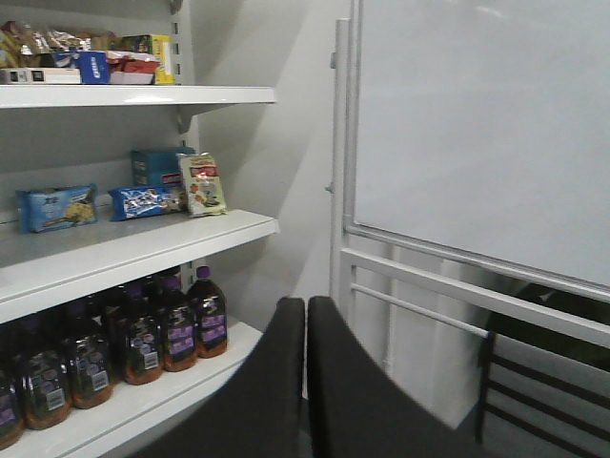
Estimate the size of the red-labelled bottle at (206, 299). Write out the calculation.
Real span ≈ 21.1 cm
Opposite edges: (201, 267), (216, 355)
Span in the image = √((216 − 201)² + (355 − 267)²) = 89 px
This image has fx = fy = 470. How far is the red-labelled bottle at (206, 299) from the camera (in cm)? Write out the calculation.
Distance from the camera = focal length × real span / span in the image = 470 × 21.1 / 89 = 111.4 cm
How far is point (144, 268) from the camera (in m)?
0.896
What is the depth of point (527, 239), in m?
0.577
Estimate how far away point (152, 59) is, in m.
0.960
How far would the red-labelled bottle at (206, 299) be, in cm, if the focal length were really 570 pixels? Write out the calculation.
Distance from the camera = focal length × real span / span in the image = 570 × 21.1 / 89 = 135.1 cm
